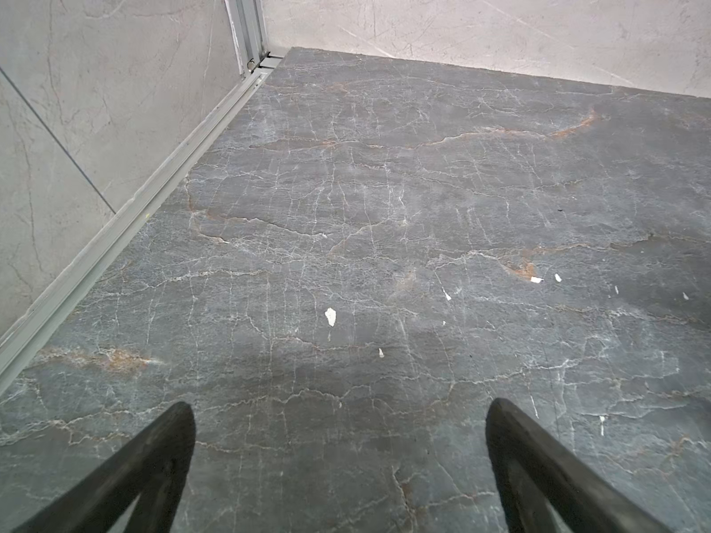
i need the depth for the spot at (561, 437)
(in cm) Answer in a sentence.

In this image, the depth of the spot at (561, 437) is roughly 14.7 cm.

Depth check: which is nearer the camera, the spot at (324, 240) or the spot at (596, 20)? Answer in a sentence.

Between the spot at (324, 240) and the spot at (596, 20), the one closer to the camera is the spot at (324, 240).

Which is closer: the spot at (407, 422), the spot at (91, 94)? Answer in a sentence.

Looking at the spot at (407, 422) and the spot at (91, 94), the camera sits closer to the spot at (407, 422).

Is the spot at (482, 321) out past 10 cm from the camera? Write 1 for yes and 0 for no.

1

